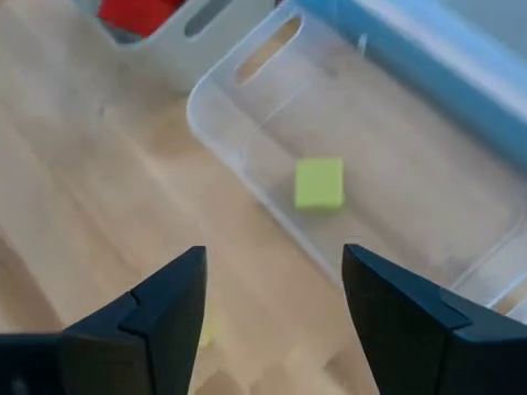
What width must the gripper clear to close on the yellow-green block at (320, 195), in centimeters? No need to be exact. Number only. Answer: 3
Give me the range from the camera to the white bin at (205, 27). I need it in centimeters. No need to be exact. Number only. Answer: 25
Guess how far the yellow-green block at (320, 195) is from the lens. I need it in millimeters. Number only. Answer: 230
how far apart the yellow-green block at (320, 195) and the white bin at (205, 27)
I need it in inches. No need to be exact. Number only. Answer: 6
